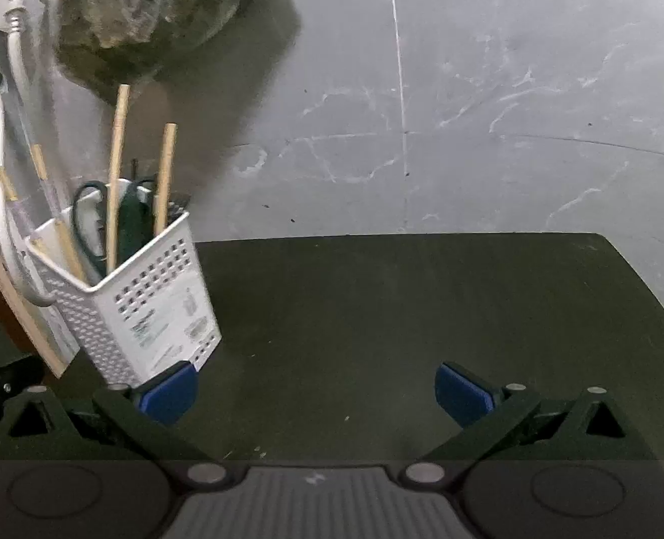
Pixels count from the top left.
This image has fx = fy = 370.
**Question:** How far does the camera sit from the spot at pixel x=341, y=141?
**Answer:** 18.0 in.

**Question:** Calculate the distance from the spot at pixel x=429, y=328 to the spot at pixel x=356, y=77.
**Answer:** 11.9 in.

**Question:** Say the depth of the spot at pixel x=429, y=328.
**Answer:** 14.2 in.

**Question:** I need the depth offset of the spot at pixel x=479, y=92 relative to the spot at pixel x=460, y=8, please.
**Answer:** 2.2 in.

**Question:** Find the real distance, not the image one, between the spot at pixel x=460, y=8 and the spot at pixel x=479, y=92.
**Answer:** 4.3 in.

**Question:** Along the viewing direction, how far away is the spot at pixel x=227, y=17?
**Answer:** 12.5 in.

**Question:** What is the distance between the camera and the spot at pixel x=356, y=77?
**Answer:** 16.1 in.

